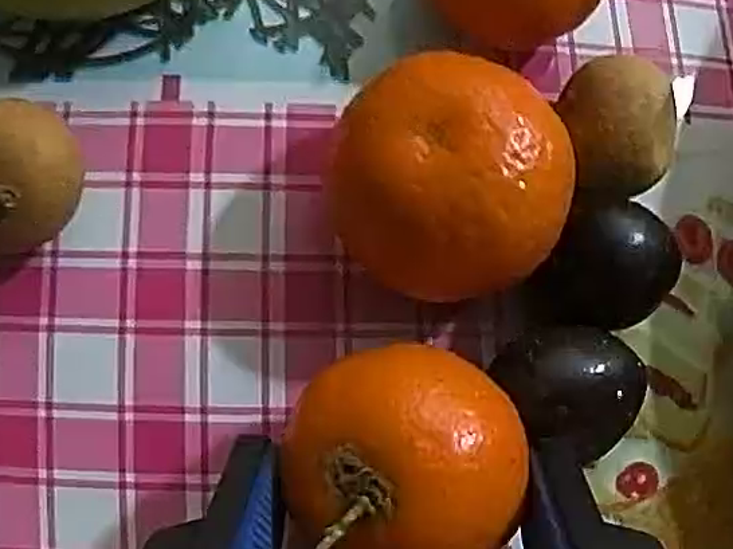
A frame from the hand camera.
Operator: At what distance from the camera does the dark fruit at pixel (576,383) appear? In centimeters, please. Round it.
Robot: 13
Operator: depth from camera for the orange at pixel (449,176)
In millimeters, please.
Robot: 119
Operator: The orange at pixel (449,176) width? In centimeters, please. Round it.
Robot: 4
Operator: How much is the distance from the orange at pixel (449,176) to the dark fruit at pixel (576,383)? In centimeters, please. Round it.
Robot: 4
